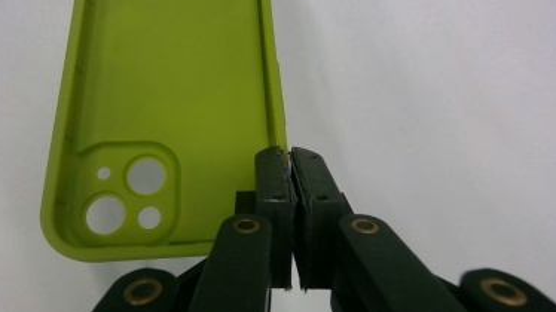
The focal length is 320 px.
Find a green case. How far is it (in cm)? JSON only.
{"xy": [170, 116], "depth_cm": 9.9}
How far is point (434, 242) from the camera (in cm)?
18.8
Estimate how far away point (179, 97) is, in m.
0.10
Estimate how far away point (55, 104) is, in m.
0.16
